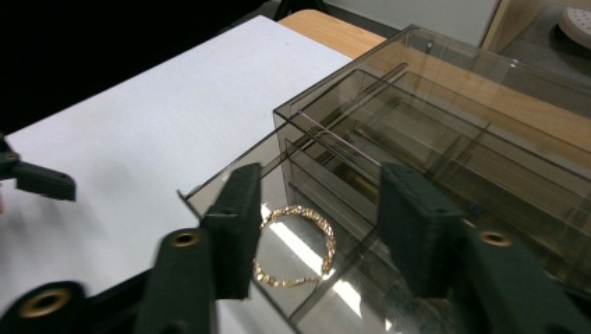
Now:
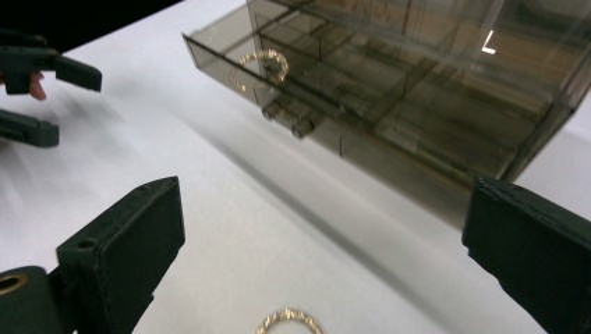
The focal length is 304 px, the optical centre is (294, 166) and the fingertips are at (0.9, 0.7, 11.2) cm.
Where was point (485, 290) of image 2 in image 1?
out of view
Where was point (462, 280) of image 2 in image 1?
out of view
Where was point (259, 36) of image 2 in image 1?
[289, 164]
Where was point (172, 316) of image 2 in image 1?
out of view
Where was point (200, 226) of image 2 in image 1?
out of view
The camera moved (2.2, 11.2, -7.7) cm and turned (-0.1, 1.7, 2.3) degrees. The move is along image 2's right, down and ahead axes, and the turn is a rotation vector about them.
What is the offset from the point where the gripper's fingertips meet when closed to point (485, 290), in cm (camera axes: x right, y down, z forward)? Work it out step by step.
In image 1: out of view, so can't triangulate
Depth ≈ 18.9 cm
Right of the camera ≈ 12.0 cm
Down from the camera ≈ 7.8 cm
From the fingertips = (right, down, depth) − fingertips = (12.0, 7.8, 18.9) − (0.9, 0.7, 11.2) = (11.1, 7.1, 7.7) cm
Between the fingers? no
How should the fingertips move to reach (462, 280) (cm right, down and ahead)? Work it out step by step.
In image 1: out of view, so can't triangulate
Depth ≈ 19.4 cm
Right of the camera = (x − centre x) × depth ÷ focal length = (462 − 294) × 19.4 ÷ 304 = 10.7 cm
Down from the camera = (y − centre y) × depth ÷ focal length = (280 − 166) × 19.4 ÷ 304 = 7.3 cm
From the fingertips = (right, down, depth) − fingertips = (10.7, 7.3, 19.4) − (0.9, 0.7, 11.2) = (9.8, 6.6, 8.2) cm
Between the fingers? no
